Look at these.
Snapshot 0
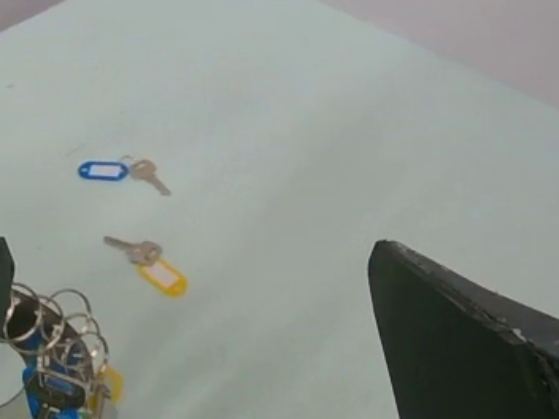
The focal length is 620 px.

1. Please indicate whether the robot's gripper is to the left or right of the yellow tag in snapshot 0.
right
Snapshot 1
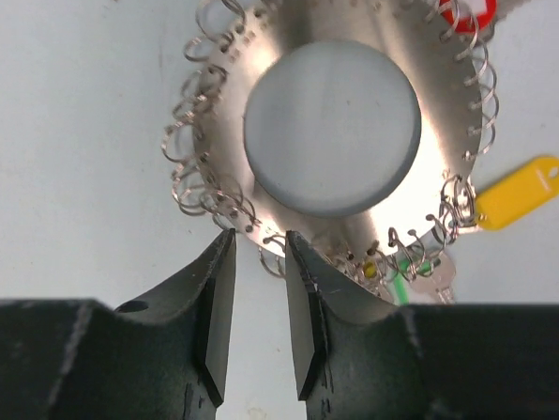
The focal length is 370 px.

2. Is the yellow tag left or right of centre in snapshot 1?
right
